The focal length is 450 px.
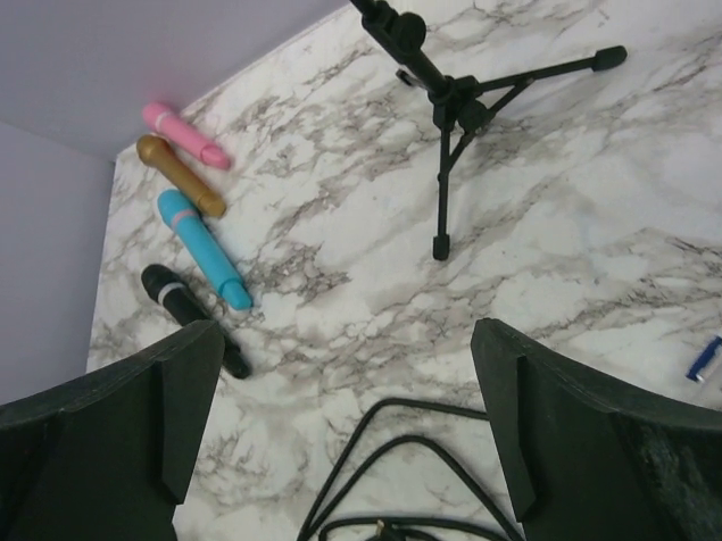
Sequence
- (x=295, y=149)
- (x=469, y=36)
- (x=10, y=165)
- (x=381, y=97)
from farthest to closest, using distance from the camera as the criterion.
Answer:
(x=10, y=165) → (x=295, y=149) → (x=381, y=97) → (x=469, y=36)

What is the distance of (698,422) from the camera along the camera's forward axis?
61 mm

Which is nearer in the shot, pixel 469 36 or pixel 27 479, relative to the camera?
pixel 27 479

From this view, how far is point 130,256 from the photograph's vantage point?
712mm

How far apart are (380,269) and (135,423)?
327 millimetres

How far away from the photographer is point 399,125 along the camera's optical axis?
0.434 meters

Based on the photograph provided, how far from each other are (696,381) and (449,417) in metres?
0.163

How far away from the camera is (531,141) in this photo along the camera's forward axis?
1.147 feet

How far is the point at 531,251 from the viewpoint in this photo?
33.2 centimetres

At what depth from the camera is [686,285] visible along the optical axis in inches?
10.63

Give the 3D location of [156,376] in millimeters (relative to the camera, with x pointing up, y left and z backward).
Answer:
(-24, 47, -102)

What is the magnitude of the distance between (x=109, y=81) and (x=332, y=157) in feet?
1.351

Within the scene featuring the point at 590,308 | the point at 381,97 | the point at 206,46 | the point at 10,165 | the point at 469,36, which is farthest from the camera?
the point at 10,165

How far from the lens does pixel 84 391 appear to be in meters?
0.087

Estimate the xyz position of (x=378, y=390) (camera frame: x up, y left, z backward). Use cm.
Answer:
(-10.4, -1.5, -38.7)

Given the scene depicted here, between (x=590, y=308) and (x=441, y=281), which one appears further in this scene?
(x=441, y=281)

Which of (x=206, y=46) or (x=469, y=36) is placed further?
(x=206, y=46)

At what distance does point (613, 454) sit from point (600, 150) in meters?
0.307

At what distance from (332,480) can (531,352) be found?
13.08 inches

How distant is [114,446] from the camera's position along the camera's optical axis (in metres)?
0.086

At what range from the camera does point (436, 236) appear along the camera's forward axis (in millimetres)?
363

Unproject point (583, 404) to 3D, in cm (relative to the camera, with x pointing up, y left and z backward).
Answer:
(-2.3, -3.9, -7.6)

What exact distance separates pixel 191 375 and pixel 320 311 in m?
0.323
